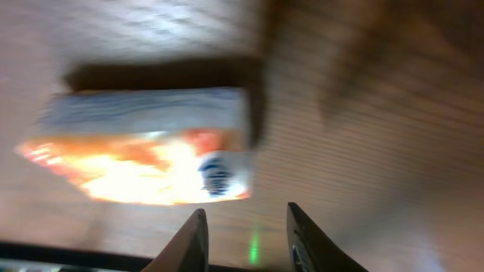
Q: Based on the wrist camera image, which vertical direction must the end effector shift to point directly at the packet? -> Up.
